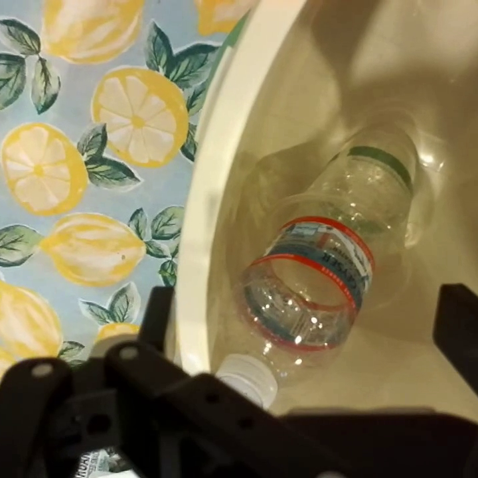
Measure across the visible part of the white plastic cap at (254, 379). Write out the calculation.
Physical size ≈ 2.9 cm
Edges: (224, 359), (275, 394)
Apparent size = √((275 − 224)² + (394 − 359)²) = 62 px
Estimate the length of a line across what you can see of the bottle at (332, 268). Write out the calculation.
Physical size ≈ 5.8 cm
Edges: (277, 234), (367, 290)
Apparent size = √((367 − 277)² + (290 − 234)²) = 106 px
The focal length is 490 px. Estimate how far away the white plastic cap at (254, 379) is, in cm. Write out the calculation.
Depth = focal length × physical size ÷ apparent size = 490 × 2.9 ÷ 62 = 22.9 cm
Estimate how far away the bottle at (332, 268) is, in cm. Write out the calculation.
Depth = focal length × physical size ÷ apparent size = 490 × 5.8 ÷ 106 = 26.8 cm
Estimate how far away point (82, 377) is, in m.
0.11
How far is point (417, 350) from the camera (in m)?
0.31
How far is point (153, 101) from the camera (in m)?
0.39
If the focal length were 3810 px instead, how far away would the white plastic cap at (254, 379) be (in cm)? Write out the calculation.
Depth = focal length × physical size ÷ apparent size = 3810 × 2.9 ÷ 62 = 178.2 cm
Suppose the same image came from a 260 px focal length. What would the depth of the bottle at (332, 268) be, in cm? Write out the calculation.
Depth = focal length × physical size ÷ apparent size = 260 × 5.8 ÷ 106 = 14.2 cm
